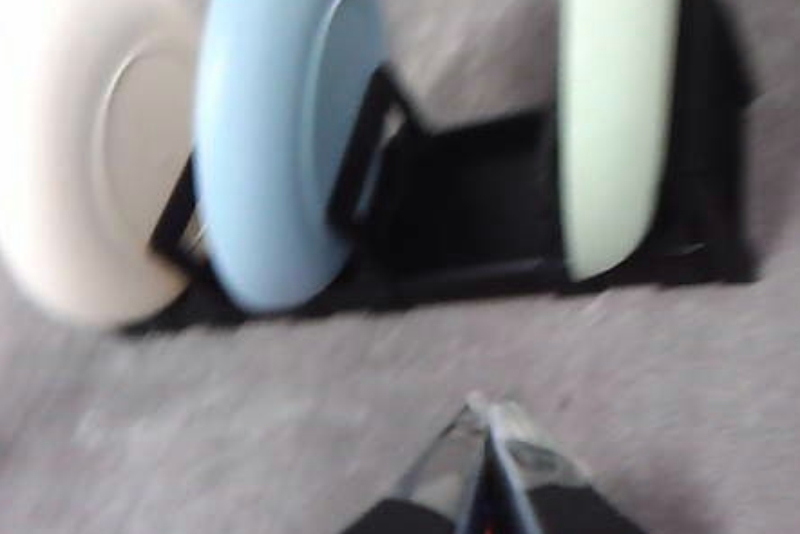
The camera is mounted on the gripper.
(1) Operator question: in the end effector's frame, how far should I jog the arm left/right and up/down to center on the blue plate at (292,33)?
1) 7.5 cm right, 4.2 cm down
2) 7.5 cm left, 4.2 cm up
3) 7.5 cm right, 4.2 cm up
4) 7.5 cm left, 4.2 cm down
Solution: 2) 7.5 cm left, 4.2 cm up
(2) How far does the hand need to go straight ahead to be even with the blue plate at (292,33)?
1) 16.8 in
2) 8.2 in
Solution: 2) 8.2 in
